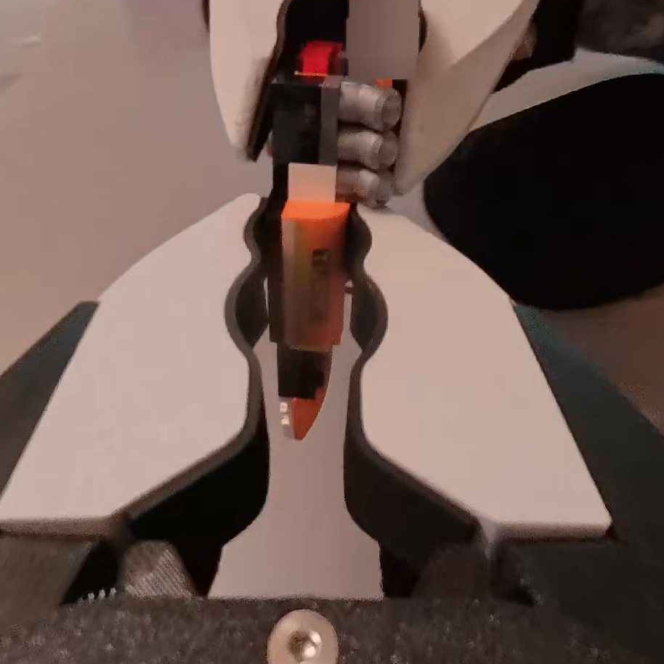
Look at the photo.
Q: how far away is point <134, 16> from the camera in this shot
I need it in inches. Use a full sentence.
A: Point <134, 16> appears at a camera distance of 20.2 in.
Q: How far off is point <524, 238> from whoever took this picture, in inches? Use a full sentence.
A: In camera coordinates, point <524, 238> has a depth of 10.8 in.
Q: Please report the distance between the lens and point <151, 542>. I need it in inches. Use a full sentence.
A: The estimated depth of point <151, 542> from the camera is 2.6 in.
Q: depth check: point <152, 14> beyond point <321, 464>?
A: yep
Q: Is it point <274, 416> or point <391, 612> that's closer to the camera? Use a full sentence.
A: Between point <274, 416> and point <391, 612>, the lens is nearest to point <391, 612>.
